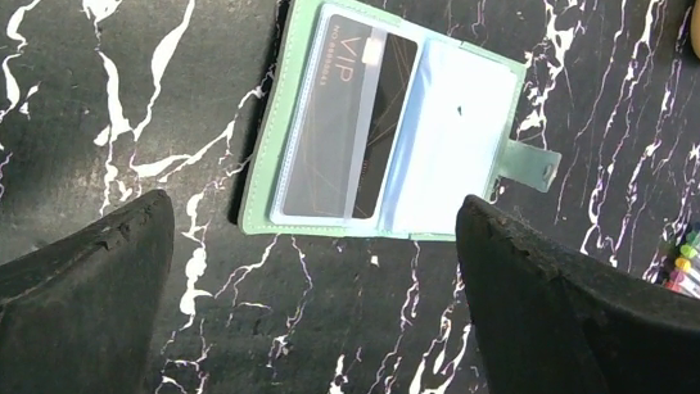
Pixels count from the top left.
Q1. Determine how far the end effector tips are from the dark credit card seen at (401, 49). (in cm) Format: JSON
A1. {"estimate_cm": 12.2}

